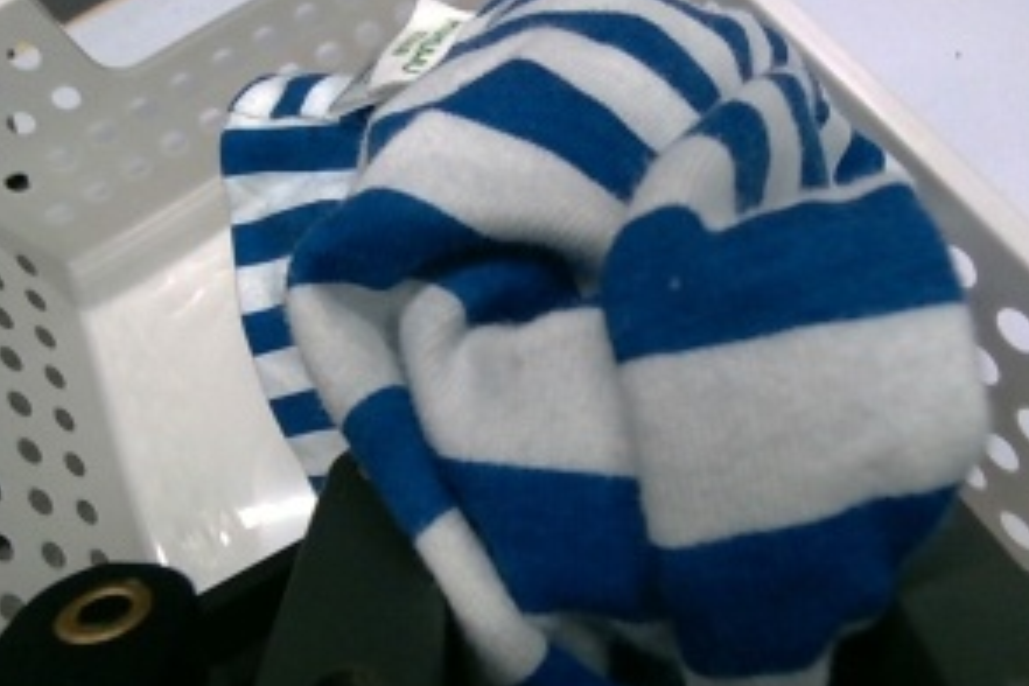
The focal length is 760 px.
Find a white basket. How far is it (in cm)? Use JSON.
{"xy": [54, 439], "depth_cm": 20.7}
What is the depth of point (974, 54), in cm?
23.6
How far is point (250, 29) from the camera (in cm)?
23.6
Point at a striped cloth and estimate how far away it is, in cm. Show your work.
Pixel: (631, 313)
Edge pixels: (387, 496), (918, 211)
Size in the image = √((918 - 387)² + (496 - 211)²) = 603 px
Actual size ≈ 4.9 cm
Depth = focal length × actual size / size in the image = 760 × 4.9 / 603 = 6.2 cm
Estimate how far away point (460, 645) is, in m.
0.07
